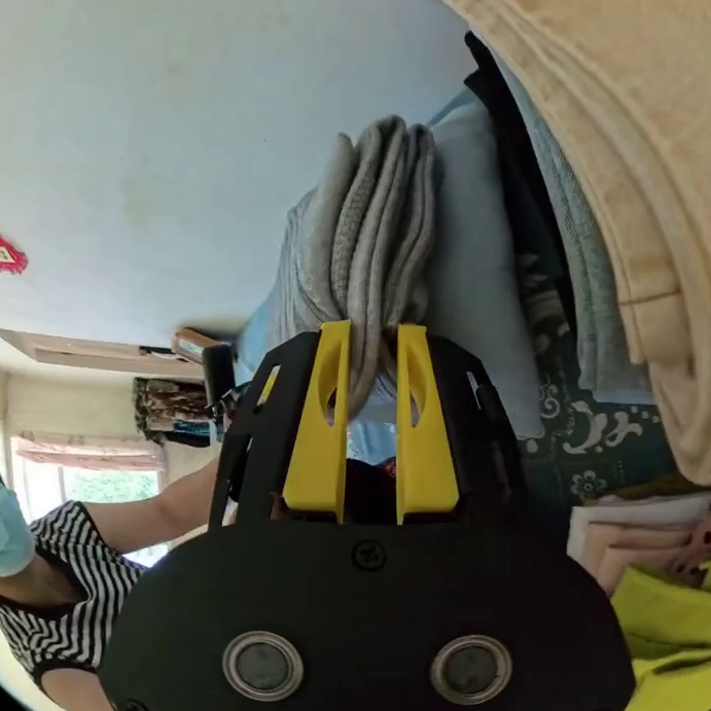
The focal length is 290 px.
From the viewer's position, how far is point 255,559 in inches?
1.85

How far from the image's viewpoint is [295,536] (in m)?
0.051

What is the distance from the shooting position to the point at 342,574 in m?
0.045

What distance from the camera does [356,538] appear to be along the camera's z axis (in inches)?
1.98

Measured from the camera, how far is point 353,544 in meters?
0.049
